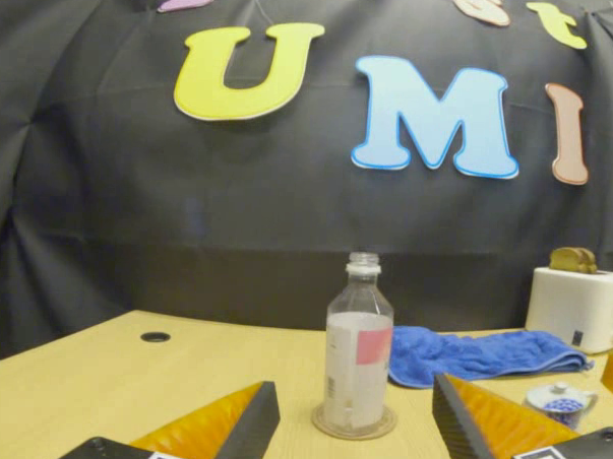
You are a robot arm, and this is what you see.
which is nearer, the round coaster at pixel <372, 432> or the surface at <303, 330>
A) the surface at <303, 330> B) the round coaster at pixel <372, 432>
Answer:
B)
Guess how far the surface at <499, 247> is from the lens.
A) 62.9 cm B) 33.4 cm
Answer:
A)
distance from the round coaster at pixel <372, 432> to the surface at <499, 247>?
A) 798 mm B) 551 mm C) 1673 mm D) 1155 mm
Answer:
B)
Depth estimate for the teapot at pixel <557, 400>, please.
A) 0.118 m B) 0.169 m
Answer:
B)
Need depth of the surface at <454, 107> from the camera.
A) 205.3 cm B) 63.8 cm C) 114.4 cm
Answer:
B)
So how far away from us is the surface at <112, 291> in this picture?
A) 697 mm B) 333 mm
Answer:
A)
